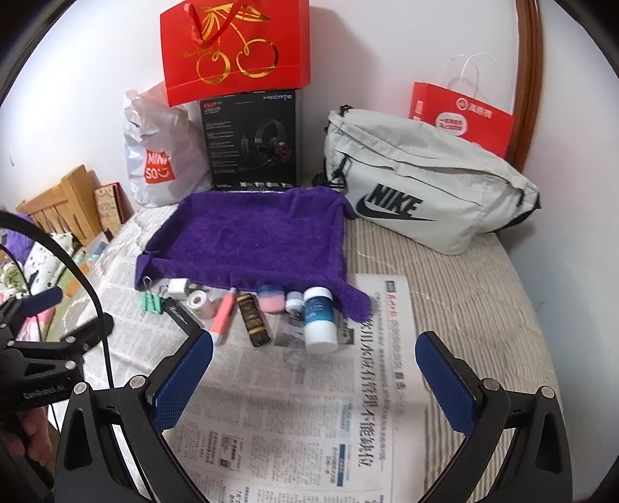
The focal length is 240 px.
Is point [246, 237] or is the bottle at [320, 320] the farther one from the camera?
Point [246, 237] lies farther out.
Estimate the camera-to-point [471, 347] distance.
It's about 10.2 in away.
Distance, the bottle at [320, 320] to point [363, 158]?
I get 11.3 in.
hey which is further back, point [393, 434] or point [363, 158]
Point [363, 158], it's more distant.
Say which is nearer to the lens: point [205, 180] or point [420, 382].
The closer one is point [420, 382].
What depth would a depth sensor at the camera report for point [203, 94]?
14.2 in or so.
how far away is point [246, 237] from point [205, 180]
I'd say 9.7 in.
